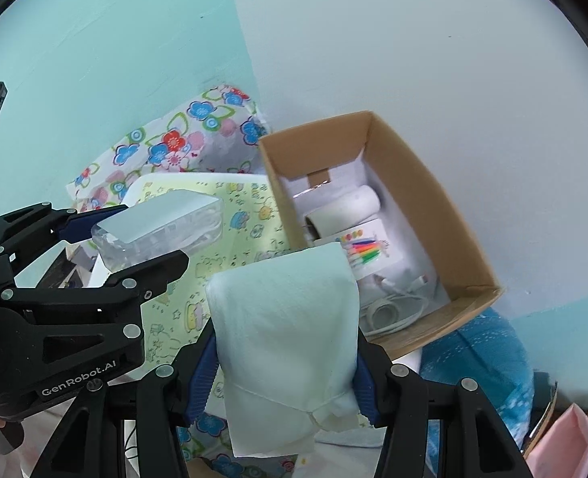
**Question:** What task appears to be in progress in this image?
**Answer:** Black grippers appear to be handling items around an open box, possibly to pack or unpack it.

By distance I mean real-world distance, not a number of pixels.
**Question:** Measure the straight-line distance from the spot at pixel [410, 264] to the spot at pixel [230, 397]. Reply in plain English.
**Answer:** Roughly 26.1 cm in a straight line.

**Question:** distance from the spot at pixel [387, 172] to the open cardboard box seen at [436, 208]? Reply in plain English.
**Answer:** Looks like 7.3 cm.

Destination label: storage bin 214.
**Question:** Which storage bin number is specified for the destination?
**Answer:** Storage bin 214.

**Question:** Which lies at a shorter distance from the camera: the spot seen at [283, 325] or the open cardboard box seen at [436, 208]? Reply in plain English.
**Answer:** It looks like the spot seen at [283, 325] is nearer.

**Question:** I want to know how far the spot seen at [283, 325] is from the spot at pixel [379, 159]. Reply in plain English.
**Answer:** Roughly 22.7 cm.

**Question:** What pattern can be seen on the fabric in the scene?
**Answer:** The fabric bears a floral pattern.

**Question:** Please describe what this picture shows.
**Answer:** The picture shows black mechanical grippers holding pale objects near an open brown box with several items inside, surrounded by patterned fabric and a crumpled blue plastic-like material.

